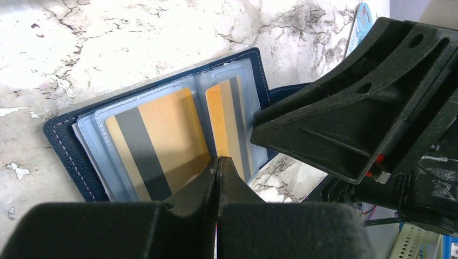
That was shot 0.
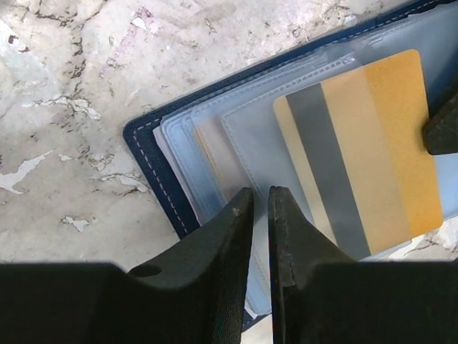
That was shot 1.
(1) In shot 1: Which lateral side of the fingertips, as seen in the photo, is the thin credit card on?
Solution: right
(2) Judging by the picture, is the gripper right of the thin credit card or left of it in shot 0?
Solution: right
